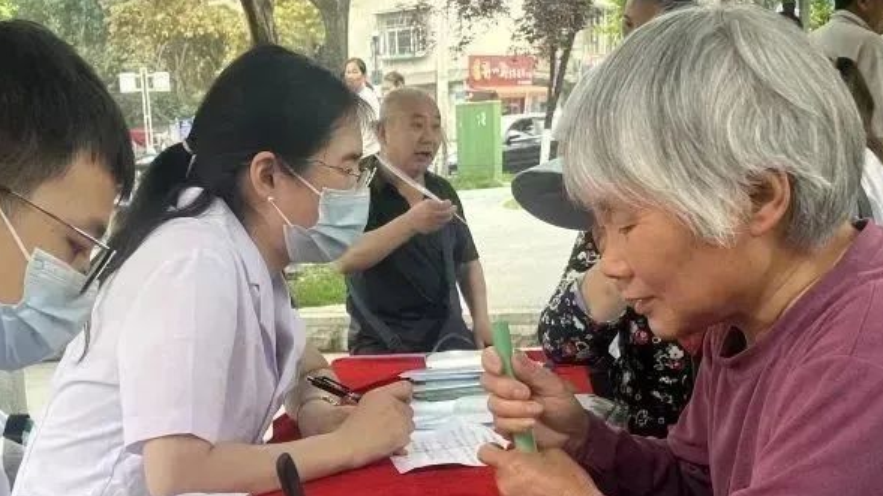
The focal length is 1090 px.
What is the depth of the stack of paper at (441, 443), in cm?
214.5
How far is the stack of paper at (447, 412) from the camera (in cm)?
241.0
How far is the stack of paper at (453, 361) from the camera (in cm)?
292.8
